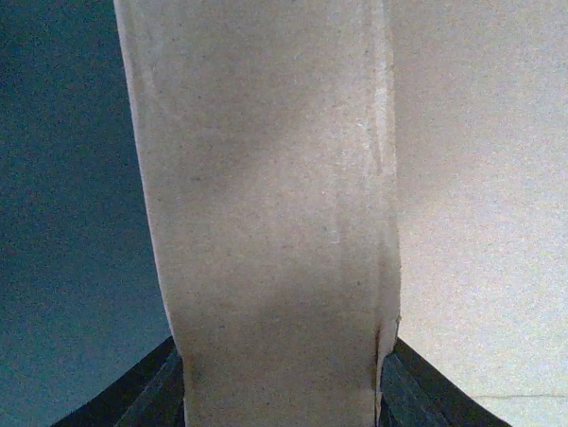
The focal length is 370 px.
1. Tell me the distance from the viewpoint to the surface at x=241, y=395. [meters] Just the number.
0.076
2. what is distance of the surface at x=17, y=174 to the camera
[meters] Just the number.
0.178
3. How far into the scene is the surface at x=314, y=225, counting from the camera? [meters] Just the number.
0.070
